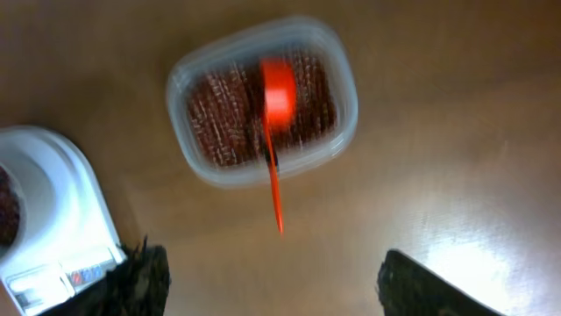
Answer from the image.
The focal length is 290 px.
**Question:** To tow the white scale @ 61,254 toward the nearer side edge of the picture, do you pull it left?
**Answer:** yes

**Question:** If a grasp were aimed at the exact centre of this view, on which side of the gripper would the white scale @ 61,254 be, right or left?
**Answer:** left

